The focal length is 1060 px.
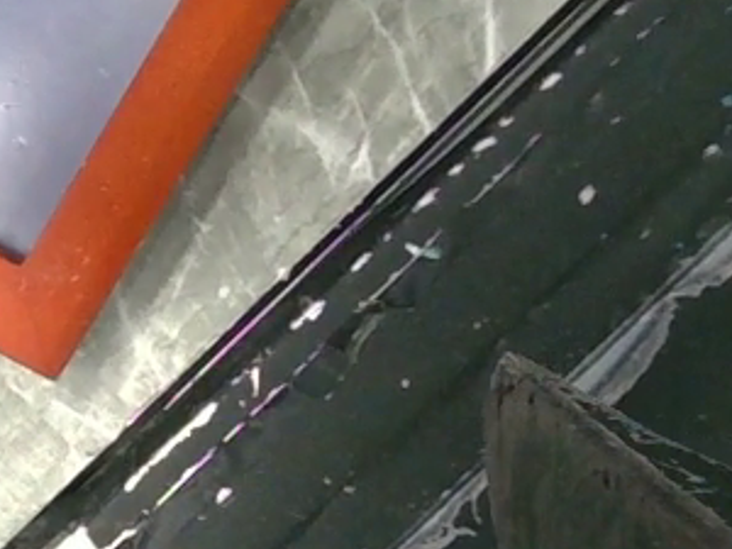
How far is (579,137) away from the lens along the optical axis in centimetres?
27.1

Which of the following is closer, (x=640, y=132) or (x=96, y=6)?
(x=96, y=6)

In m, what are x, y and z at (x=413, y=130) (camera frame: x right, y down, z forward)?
(0.011, -0.035, 0.262)

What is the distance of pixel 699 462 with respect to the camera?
10.8 centimetres

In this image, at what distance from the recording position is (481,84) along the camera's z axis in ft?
0.867

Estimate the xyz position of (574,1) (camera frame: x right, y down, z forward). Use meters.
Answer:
(0.050, -0.067, 0.266)

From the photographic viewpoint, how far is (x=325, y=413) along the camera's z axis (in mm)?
268

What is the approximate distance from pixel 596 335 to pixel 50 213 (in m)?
0.141

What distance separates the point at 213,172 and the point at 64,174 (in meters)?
0.036

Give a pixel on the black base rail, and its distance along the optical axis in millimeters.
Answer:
(647, 142), 274 millimeters

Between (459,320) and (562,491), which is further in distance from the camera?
(459,320)

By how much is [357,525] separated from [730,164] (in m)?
0.131

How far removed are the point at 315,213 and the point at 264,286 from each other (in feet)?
0.072

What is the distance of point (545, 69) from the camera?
10.49 inches

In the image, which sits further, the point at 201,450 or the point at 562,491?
the point at 201,450

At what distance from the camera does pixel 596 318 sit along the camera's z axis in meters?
0.279

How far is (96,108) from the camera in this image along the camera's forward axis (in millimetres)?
237

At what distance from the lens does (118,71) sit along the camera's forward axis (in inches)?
9.31
